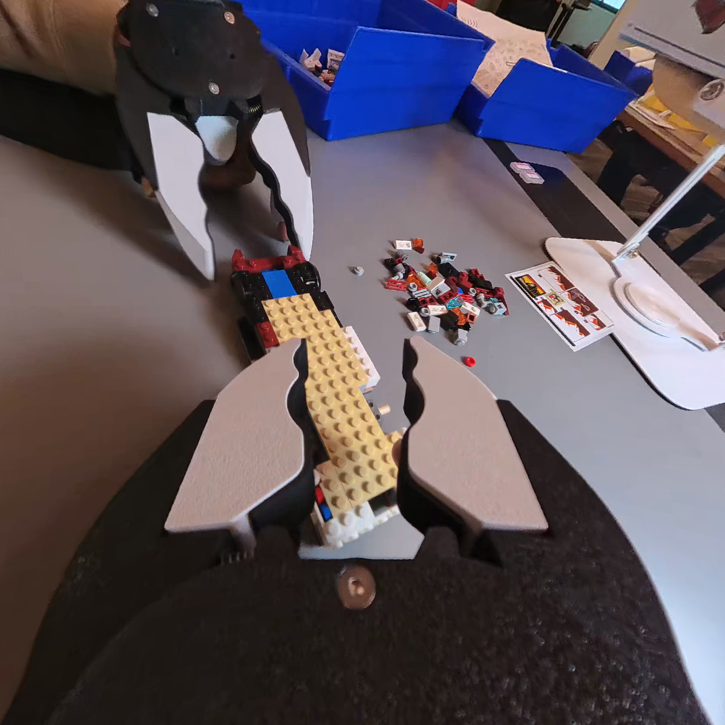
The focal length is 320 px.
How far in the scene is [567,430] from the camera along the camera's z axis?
0.780 feet

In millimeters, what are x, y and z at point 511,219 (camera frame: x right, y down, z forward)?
(181, -175, 396)

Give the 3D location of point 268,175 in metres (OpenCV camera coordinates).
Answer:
(-0.062, -0.124, 0.212)

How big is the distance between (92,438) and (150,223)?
0.530 feet

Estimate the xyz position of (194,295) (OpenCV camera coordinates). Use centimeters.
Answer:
(-11.0, -4.4, 20.8)

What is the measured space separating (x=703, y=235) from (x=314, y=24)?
1.915 m

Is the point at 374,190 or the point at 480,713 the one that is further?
the point at 374,190

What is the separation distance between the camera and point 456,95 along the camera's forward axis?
474 millimetres

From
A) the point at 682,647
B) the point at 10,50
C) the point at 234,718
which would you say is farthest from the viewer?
the point at 10,50

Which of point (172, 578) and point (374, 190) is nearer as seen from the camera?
point (172, 578)

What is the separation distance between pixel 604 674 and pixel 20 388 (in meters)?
0.226

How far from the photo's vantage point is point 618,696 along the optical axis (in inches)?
1.59

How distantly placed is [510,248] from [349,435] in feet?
1.001

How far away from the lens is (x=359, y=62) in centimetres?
31.4

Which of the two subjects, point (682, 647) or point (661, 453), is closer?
point (682, 647)

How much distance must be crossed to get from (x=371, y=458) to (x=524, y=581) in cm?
11.0

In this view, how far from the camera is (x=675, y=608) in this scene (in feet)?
0.617

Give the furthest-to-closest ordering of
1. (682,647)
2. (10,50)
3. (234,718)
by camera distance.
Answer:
1. (10,50)
2. (682,647)
3. (234,718)

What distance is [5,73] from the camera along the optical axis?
9.61 inches

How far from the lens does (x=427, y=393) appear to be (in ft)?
0.314

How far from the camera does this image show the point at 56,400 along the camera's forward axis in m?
0.153

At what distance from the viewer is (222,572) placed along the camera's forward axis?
0.167 feet

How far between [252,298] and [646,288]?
42.5 cm
